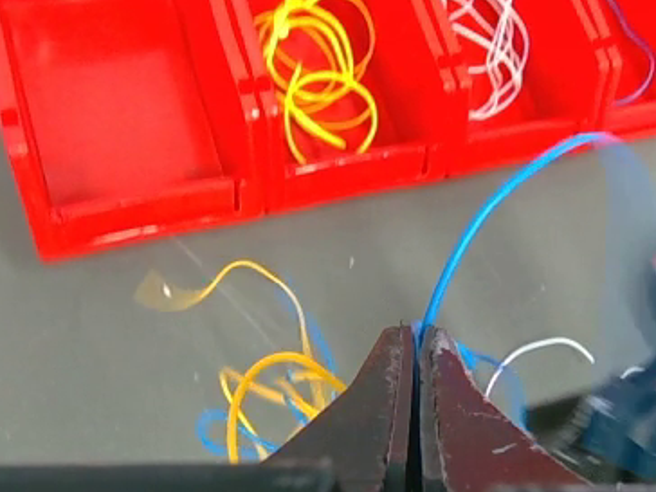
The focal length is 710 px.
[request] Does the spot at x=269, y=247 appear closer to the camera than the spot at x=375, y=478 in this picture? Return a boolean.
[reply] False
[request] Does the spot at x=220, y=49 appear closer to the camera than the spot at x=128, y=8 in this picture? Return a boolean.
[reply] True
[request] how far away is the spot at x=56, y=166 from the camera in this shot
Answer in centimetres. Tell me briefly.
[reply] It's roughly 42.0 centimetres from the lens.
